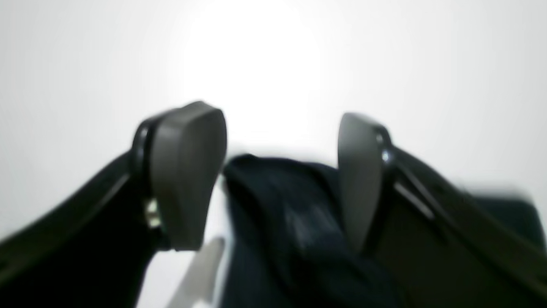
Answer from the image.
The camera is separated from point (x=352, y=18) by 31.4 cm.
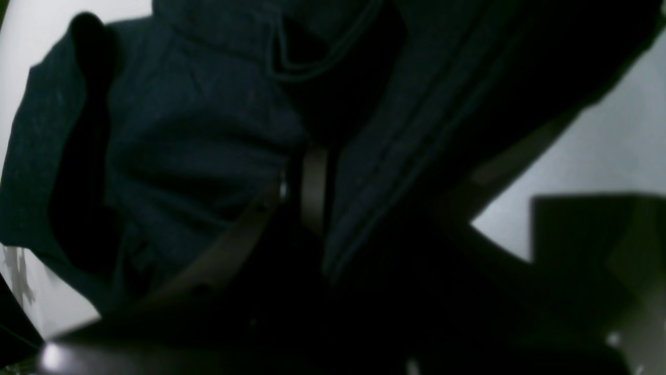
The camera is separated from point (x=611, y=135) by 8.4 cm.
